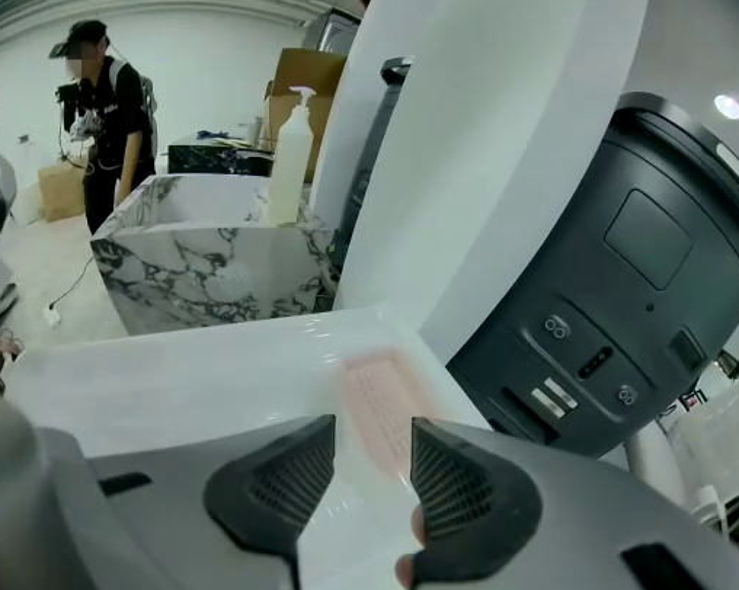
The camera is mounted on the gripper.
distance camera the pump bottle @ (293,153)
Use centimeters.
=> 40.8 centimeters
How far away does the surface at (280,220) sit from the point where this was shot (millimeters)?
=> 481 millimeters
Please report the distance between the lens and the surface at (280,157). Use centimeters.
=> 40.7 centimeters
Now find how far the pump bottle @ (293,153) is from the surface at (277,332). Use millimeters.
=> 386 millimeters
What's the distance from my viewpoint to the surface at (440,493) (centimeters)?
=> 7.2 centimeters
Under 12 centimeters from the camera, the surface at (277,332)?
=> no
